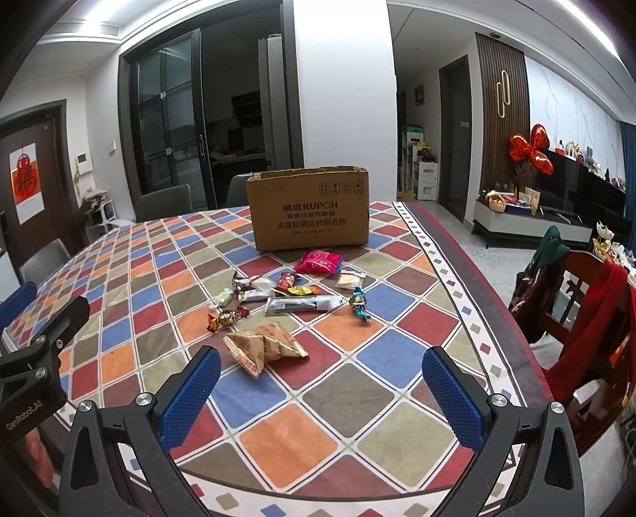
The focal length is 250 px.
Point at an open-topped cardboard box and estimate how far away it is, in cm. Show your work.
Position in the image: (308, 209)
Endpoints: (250, 212), (369, 204)
Apparent span = √((369 - 250)² + (212 - 204)²) = 119 px
Physical span ≈ 22.6 cm
Distance from the camera = focal length × physical span / apparent span = 250 × 22.6 / 119 = 47.5 cm
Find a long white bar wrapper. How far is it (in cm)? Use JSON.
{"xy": [303, 304], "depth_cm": 32.7}
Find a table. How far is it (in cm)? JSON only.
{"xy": [402, 330], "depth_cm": 28.8}
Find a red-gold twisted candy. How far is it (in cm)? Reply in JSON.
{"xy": [227, 317], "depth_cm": 30.5}
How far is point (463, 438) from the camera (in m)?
0.06
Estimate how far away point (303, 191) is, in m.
0.43
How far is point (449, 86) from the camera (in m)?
2.21
